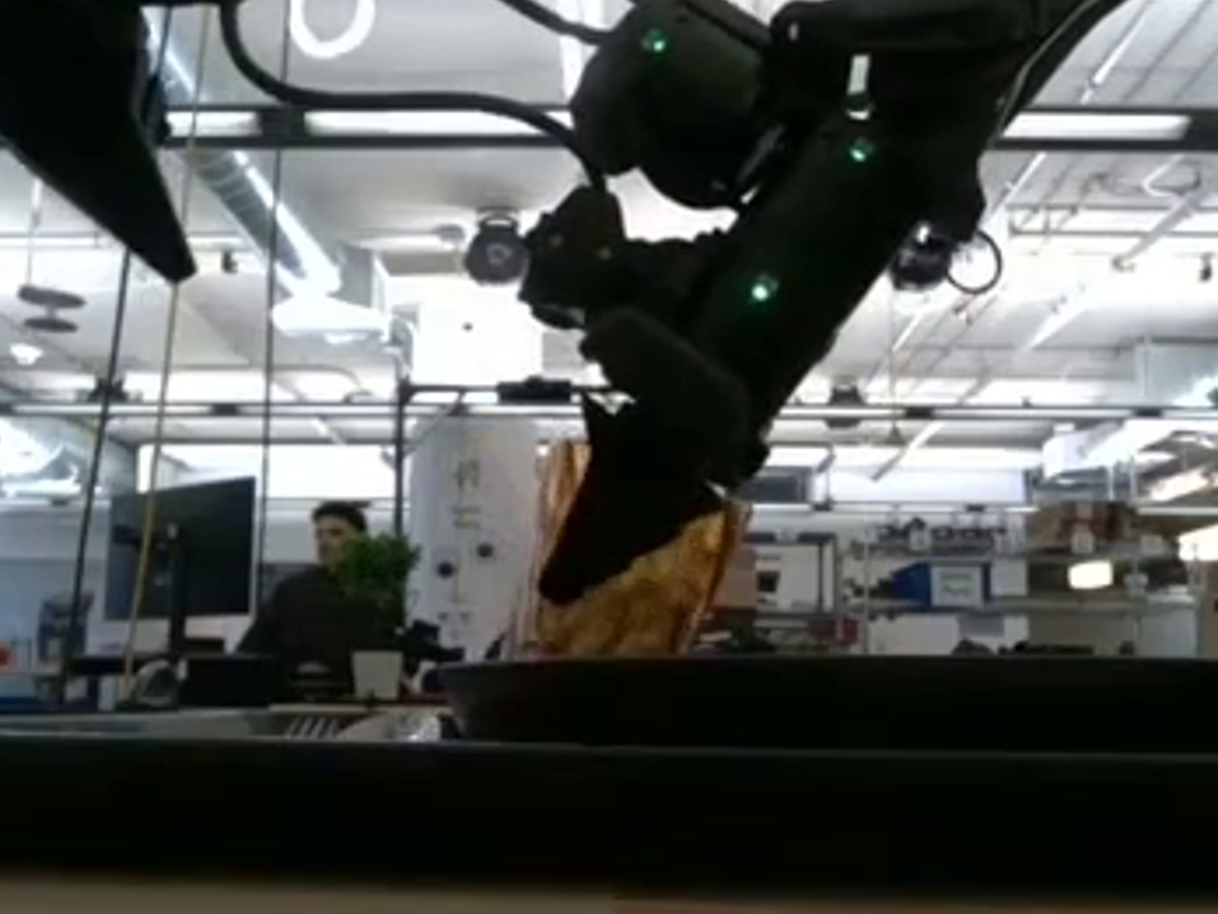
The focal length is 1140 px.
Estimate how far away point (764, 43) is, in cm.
43.2
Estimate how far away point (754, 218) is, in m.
0.41
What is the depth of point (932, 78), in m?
0.41
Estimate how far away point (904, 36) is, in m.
0.40
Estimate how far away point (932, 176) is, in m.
0.41
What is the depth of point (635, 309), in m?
0.34
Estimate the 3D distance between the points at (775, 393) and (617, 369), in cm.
9.5
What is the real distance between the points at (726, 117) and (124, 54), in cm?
20.6
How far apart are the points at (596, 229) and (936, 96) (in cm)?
13.2
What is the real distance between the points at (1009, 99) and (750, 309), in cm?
13.3
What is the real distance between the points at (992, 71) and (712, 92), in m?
0.10
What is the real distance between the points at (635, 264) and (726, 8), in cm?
11.3
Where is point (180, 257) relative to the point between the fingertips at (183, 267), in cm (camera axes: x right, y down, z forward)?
0.1, -0.2, -0.6
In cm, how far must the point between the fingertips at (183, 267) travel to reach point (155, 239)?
1.4
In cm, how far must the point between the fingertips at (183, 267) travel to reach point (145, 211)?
2.3
